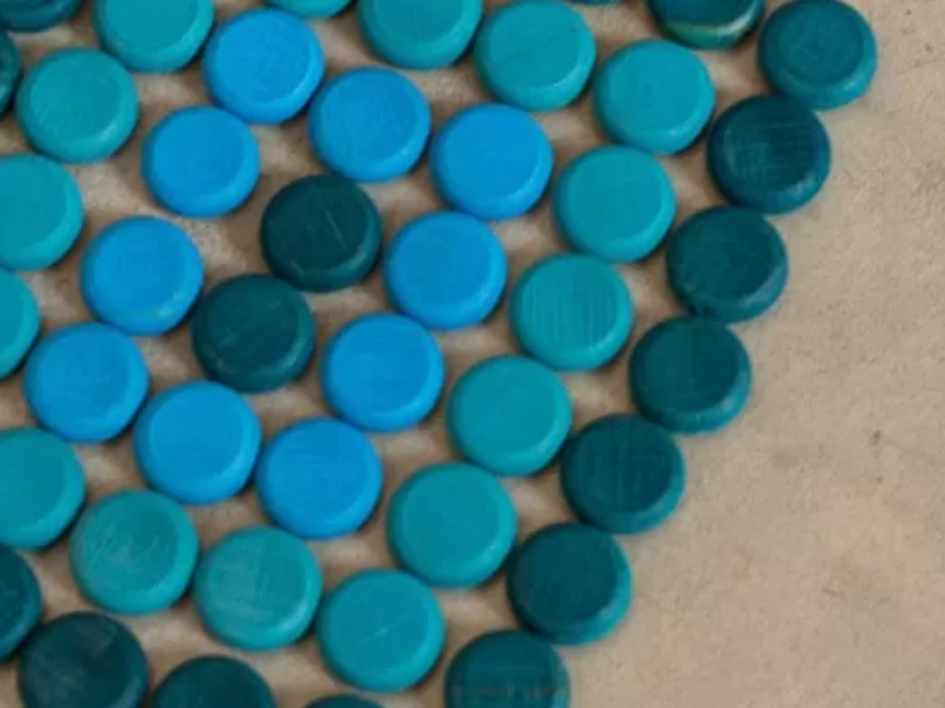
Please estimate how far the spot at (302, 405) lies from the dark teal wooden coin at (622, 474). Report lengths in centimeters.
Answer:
5.6 centimeters.
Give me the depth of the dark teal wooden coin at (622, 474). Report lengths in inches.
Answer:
21.0 inches.
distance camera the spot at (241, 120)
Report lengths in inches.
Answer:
22.0 inches.
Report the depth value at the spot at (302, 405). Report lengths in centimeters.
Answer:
54.6 centimeters.
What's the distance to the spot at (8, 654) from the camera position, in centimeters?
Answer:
52.6 centimeters.
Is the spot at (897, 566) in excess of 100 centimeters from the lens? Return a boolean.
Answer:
False
